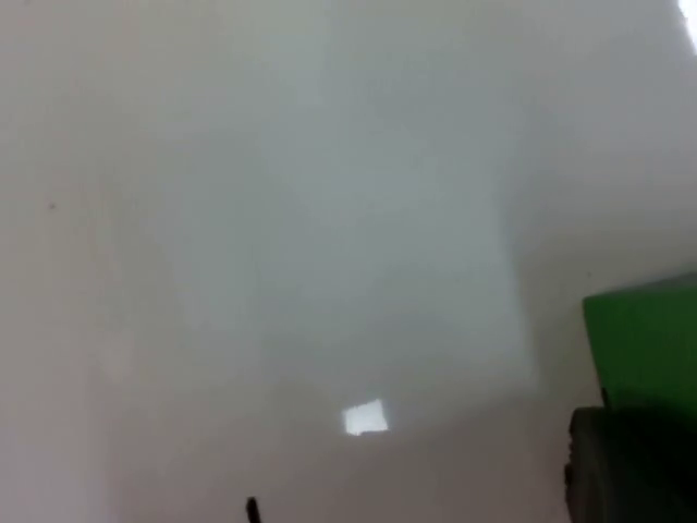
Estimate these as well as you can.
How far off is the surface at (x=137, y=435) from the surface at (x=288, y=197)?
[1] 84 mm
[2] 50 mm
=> [2]
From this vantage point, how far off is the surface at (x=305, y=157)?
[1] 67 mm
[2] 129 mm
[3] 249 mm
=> [2]
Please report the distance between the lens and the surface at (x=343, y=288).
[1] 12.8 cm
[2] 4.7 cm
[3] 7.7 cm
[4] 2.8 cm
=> [1]
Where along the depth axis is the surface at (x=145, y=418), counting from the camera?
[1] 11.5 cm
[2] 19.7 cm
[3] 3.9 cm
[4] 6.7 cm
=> [1]
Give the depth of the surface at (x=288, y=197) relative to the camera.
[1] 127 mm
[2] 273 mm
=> [1]
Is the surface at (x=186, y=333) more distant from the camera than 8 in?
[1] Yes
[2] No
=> [2]
